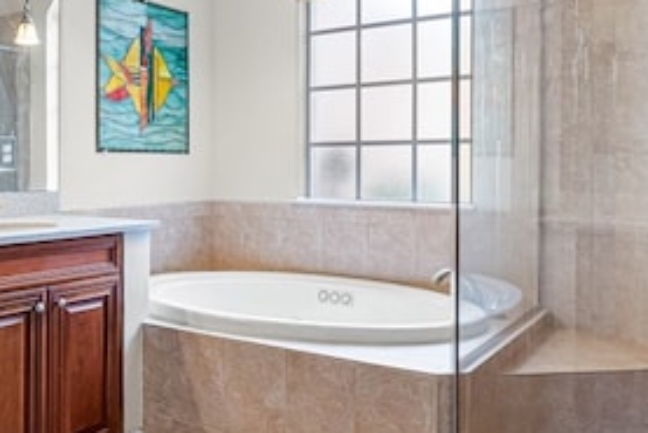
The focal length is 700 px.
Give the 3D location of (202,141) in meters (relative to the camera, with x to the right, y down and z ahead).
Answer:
(-0.67, -0.41, 3.71)

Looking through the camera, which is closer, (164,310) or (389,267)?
(164,310)

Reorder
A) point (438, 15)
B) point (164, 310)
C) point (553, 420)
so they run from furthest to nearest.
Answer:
point (438, 15) → point (164, 310) → point (553, 420)

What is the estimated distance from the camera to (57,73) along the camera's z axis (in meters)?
2.72

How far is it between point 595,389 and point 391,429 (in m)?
0.56

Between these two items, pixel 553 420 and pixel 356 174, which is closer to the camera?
pixel 553 420

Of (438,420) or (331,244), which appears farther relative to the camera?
(331,244)

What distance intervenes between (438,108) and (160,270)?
155 cm

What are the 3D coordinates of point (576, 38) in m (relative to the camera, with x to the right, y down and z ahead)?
(0.75, -0.55, 2.22)

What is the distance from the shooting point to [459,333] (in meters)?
2.27

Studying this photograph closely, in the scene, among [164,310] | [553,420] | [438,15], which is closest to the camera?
[553,420]

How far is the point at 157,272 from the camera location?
11.1 feet

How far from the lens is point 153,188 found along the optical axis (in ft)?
11.0

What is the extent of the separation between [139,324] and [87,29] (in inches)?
51.0

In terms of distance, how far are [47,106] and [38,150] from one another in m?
0.19

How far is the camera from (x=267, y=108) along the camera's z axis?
3.63 meters

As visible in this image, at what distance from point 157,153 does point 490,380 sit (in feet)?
6.26

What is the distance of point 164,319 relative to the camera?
2599 mm

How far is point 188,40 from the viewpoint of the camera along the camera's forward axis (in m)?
3.53

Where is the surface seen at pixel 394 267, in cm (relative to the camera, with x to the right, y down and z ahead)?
(30, 22, 338)

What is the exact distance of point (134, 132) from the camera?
3197 mm

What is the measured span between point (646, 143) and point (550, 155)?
0.33 metres

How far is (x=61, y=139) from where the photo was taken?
279 centimetres
